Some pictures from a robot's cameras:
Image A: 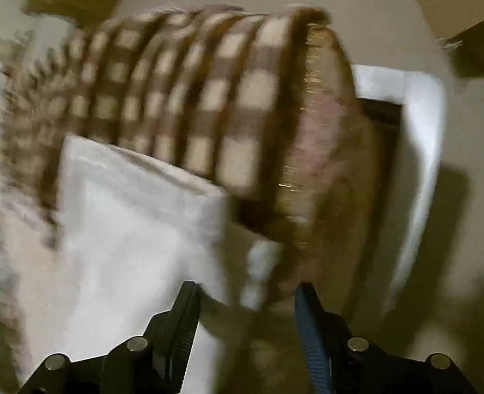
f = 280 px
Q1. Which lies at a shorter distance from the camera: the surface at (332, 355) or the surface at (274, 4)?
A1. the surface at (332, 355)

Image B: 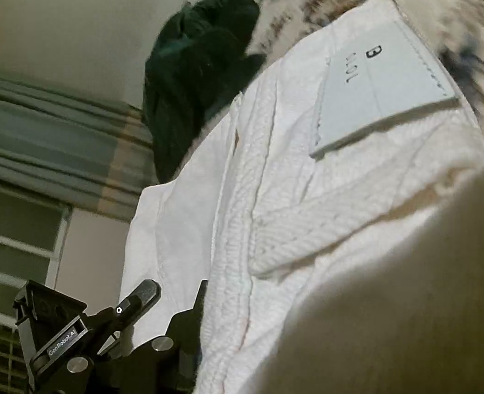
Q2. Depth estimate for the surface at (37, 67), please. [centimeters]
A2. approximately 154.8 centimeters

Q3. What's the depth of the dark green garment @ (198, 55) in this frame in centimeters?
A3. approximately 95.7 centimeters

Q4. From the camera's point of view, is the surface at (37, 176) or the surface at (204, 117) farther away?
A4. the surface at (37, 176)

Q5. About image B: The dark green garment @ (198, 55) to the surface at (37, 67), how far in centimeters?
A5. approximately 155.4 centimeters

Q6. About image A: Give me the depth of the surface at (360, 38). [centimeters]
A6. approximately 52.6 centimeters

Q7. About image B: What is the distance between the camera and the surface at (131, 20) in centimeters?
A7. approximately 143.0 centimeters

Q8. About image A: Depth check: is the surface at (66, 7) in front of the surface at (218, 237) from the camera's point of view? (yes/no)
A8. no

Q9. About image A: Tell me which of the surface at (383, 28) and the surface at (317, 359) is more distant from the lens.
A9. the surface at (383, 28)

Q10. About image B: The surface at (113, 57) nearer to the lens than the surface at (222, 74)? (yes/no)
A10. no

